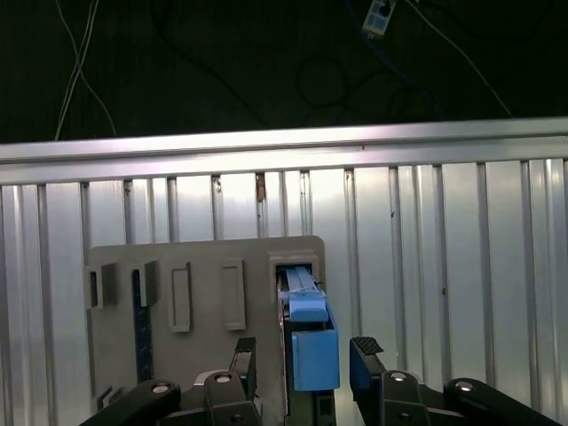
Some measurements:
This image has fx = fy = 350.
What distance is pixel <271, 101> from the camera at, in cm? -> 113.7
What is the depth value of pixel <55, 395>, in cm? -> 31.7
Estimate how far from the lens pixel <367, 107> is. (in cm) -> 113.5
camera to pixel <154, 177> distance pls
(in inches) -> 12.5
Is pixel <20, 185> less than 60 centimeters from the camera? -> yes
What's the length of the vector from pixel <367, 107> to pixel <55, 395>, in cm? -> 108.1
